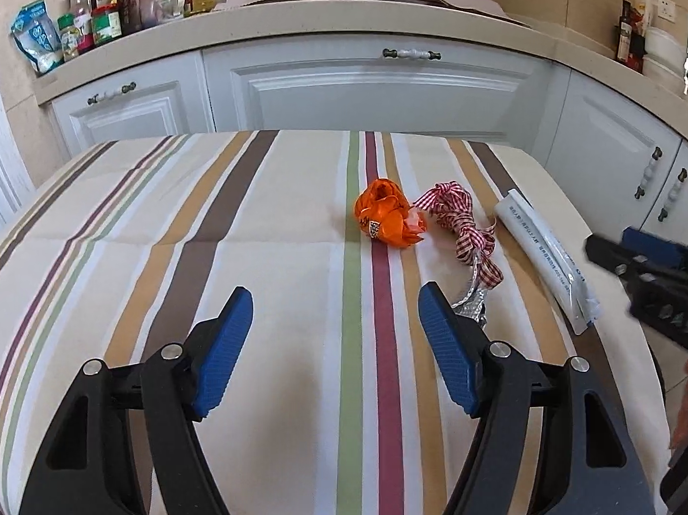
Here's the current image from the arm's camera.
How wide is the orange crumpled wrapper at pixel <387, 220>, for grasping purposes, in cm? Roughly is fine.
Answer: Roughly 4 centimeters.
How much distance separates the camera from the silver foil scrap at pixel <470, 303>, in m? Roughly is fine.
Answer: The silver foil scrap at pixel <470, 303> sits about 0.16 meters away.
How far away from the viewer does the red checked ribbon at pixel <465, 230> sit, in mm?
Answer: Somewhere near 205 millimeters.
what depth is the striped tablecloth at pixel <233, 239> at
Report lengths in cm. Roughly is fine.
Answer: It's roughly 23 centimeters from the lens.
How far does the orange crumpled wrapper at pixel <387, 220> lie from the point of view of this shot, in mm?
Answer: Maybe 207 millimeters.
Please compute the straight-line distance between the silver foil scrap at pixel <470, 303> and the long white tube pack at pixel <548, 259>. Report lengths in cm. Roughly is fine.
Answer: Around 9 centimeters.
